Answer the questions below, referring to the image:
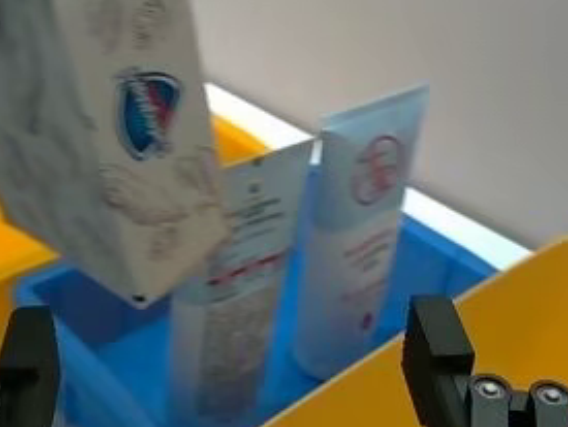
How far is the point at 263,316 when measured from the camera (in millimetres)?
383

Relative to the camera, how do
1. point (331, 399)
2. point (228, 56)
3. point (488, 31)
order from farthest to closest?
point (228, 56), point (488, 31), point (331, 399)

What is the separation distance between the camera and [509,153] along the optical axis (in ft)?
2.064

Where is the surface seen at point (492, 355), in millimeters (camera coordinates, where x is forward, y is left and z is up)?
(426, -106, -73)

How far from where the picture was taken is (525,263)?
1.318 feet

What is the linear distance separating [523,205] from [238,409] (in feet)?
1.084

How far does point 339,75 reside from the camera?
2.317ft

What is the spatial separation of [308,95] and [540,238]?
235mm

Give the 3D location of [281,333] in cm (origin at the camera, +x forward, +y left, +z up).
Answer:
(52.2, 0.2, -7.7)

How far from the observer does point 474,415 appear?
15.0 cm

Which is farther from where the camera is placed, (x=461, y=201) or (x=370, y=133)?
(x=461, y=201)

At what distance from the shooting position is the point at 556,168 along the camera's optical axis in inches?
23.99

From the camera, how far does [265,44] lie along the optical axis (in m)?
0.746

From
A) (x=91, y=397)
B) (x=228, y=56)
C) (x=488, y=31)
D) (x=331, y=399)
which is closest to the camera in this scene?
(x=331, y=399)

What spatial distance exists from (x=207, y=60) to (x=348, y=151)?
0.439m

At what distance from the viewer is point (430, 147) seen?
676 mm

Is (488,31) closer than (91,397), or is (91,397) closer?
(91,397)

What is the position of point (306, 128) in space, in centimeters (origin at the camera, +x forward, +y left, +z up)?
(75.9, -2.0, 7.8)

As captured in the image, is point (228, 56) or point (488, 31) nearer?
point (488, 31)

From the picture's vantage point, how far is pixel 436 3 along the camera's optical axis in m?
0.612

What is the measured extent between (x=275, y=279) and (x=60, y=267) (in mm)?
127

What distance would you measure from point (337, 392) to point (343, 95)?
0.435m
